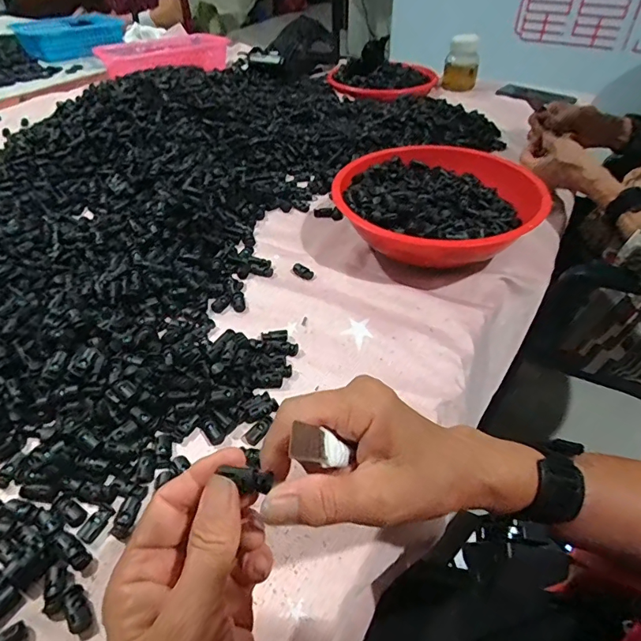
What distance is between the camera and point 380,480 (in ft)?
0.744

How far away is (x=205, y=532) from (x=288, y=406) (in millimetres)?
69

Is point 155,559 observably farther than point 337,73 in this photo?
No

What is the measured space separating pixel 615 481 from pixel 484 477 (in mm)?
109

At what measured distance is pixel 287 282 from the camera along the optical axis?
53.4 centimetres

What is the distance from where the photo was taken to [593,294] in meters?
0.621

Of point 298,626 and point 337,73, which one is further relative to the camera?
point 337,73

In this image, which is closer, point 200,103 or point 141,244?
point 141,244

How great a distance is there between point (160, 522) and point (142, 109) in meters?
0.680

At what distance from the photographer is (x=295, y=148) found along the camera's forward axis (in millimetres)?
759

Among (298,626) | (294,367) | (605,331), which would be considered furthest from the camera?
(605,331)

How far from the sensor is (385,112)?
2.489ft

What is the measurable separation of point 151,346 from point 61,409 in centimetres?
9.4

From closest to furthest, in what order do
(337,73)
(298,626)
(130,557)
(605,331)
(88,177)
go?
(130,557)
(298,626)
(605,331)
(88,177)
(337,73)

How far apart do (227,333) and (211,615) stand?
0.305m

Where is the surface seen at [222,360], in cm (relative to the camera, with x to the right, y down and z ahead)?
(-9.2, 3.7, 42.8)

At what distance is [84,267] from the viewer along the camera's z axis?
1.750 feet

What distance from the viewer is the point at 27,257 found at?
0.547m

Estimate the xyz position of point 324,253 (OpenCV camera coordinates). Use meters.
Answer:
(0.005, -0.085, 0.575)

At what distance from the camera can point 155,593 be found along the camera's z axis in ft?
0.660

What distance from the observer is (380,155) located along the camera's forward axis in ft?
2.007

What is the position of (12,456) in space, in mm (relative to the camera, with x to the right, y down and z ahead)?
(-251, 111, 371)

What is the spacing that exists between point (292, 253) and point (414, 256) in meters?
0.156
